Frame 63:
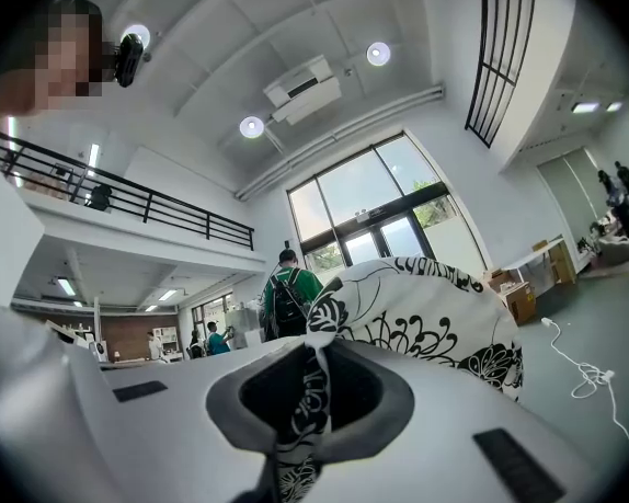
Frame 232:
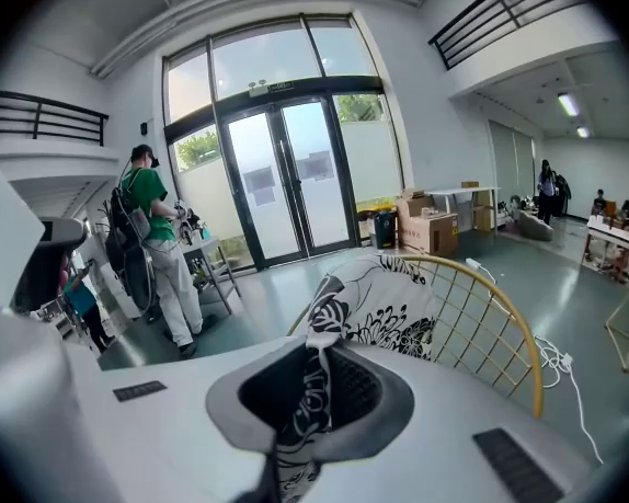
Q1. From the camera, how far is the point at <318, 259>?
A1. About 2.46 metres

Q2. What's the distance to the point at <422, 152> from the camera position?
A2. About 1.97 metres

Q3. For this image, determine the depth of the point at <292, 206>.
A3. About 2.33 metres

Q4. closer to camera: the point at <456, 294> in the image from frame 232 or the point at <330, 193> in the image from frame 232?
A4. The point at <456, 294> in the image from frame 232

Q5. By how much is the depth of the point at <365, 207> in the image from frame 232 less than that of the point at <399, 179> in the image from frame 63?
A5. 0.82 metres

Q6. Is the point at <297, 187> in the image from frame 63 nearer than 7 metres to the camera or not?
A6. Yes

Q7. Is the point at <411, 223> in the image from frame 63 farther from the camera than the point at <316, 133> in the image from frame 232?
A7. Yes

